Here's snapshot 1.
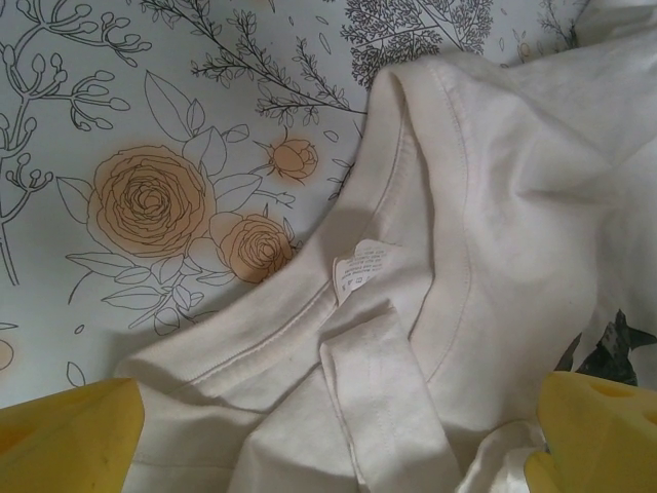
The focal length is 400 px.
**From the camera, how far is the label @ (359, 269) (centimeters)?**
17.5 cm.

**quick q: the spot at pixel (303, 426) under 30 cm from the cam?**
Yep.

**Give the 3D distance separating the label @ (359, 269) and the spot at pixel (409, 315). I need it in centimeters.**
3.7 cm.

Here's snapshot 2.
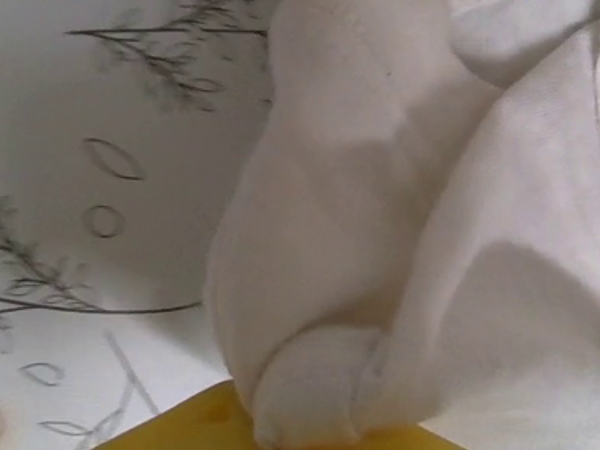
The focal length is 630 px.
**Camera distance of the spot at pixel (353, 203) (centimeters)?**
10.1 cm.

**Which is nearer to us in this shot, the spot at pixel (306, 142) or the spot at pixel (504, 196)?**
The spot at pixel (306, 142).

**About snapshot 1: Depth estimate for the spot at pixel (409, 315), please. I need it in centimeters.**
19.0 cm.

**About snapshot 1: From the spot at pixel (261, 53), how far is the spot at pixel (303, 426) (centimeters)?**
15.0 cm.

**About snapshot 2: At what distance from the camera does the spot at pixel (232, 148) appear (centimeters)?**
11.6 cm.

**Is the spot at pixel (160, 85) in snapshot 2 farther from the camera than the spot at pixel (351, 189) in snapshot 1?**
Nope.

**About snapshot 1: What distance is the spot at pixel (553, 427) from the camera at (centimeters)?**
8.8 cm.

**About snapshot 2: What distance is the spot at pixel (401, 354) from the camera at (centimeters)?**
8.6 cm.

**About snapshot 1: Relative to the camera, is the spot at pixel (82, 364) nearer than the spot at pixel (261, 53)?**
Yep.

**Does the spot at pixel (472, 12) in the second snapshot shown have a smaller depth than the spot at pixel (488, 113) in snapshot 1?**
Yep.

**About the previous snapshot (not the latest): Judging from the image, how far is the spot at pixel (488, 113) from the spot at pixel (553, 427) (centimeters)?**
15.5 cm.

